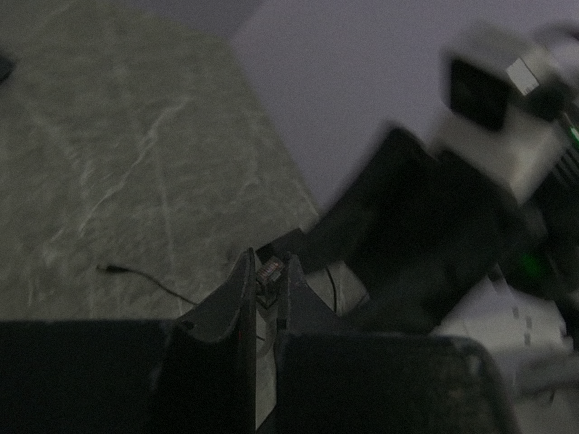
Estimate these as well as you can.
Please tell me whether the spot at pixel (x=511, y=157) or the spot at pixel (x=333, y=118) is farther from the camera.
The spot at pixel (x=333, y=118).
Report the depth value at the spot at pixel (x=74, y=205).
39.5 centimetres.
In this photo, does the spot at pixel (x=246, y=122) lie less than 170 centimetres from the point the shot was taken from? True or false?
True.
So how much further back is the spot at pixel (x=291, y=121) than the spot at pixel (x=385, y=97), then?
11.6 centimetres.
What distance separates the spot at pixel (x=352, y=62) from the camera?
75.0 centimetres.
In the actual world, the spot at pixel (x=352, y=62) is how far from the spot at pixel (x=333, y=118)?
12.2 centimetres.
